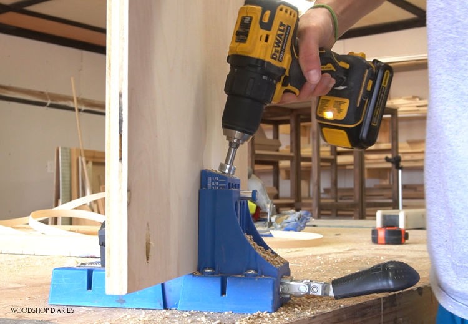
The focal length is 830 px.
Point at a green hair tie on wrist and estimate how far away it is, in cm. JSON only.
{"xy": [332, 15], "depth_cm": 99.5}
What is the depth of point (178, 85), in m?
0.80
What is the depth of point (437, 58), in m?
0.71
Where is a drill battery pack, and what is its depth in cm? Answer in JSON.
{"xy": [354, 100], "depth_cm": 107.4}
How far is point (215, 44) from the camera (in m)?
0.90
